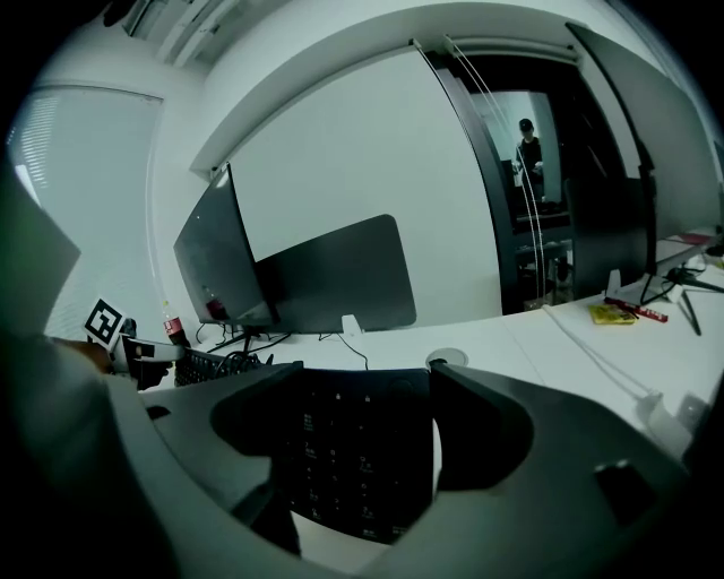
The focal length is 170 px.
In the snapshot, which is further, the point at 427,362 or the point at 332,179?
the point at 332,179

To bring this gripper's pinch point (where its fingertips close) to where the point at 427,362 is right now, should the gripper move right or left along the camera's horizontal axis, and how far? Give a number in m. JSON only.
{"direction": "right", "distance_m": 0.107}

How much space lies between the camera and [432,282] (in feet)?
1.695

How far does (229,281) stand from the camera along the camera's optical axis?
362mm

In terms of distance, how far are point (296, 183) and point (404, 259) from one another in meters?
0.554

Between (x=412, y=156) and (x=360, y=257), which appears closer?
(x=360, y=257)

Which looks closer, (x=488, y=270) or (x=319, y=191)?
(x=488, y=270)

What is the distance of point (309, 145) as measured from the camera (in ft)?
1.757

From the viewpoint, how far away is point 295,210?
61.9cm

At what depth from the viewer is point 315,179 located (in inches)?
22.11

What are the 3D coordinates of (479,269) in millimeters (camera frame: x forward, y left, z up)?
(464, -345, 44)

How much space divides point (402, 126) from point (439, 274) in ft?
1.616

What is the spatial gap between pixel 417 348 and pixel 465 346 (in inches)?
3.31

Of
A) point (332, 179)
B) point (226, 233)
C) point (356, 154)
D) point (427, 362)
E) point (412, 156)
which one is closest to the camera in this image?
point (427, 362)

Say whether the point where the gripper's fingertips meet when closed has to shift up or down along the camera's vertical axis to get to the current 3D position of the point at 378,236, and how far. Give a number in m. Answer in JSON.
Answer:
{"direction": "up", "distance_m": 0.146}

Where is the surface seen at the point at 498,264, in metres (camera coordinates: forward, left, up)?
(0.444, -0.406, 0.061)

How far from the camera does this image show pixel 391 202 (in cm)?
50.0

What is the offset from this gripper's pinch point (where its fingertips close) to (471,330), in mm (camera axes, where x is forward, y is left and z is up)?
(190, -213, -37)

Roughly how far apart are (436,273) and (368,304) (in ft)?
0.858

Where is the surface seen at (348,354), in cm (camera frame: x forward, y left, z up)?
(34.0, 3.3, -14.6)

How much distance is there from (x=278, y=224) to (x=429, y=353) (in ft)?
2.359

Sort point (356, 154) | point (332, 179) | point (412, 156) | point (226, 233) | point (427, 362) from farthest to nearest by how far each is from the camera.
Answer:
1. point (332, 179)
2. point (356, 154)
3. point (412, 156)
4. point (226, 233)
5. point (427, 362)

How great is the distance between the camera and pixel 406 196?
48.1cm

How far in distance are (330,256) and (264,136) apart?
79.1cm

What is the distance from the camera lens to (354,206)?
53.9cm

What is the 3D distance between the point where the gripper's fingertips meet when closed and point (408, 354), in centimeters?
21.4

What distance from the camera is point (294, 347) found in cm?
42.4
